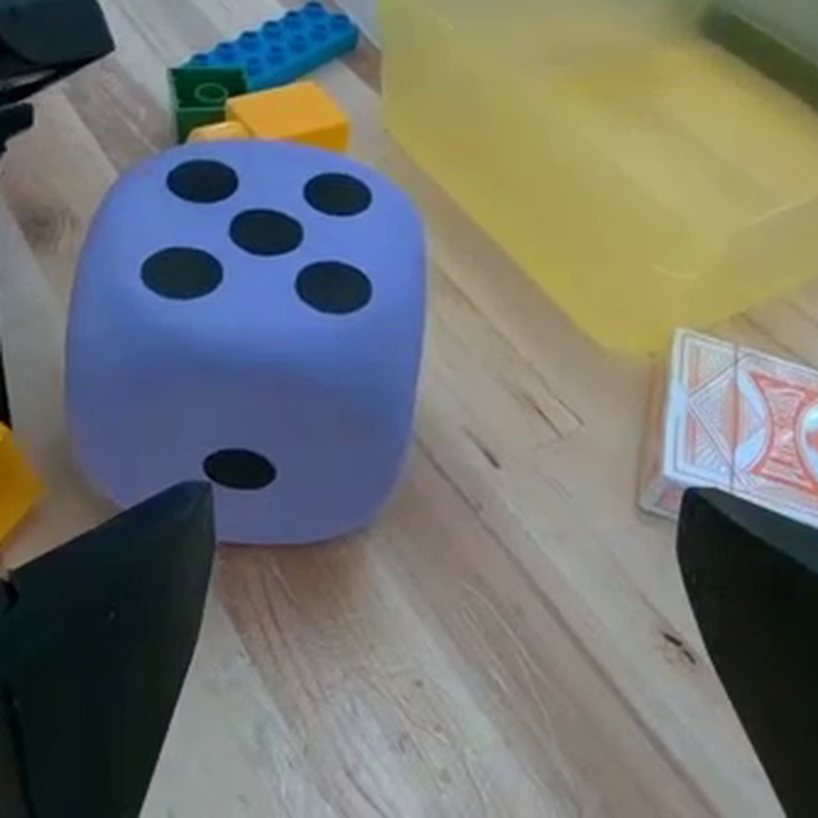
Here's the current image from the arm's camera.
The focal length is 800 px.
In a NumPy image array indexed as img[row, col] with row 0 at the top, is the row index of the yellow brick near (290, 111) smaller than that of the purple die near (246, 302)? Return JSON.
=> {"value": "yes"}
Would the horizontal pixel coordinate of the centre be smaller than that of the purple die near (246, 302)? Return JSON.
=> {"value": "no"}
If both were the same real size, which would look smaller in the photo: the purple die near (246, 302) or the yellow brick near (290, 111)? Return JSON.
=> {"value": "the yellow brick"}
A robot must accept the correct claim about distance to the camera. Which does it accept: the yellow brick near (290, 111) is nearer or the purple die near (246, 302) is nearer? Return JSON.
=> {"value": "the purple die is nearer"}
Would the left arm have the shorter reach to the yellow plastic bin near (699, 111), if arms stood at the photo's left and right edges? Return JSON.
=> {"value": "no"}
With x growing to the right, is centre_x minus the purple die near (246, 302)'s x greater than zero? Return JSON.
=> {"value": "yes"}
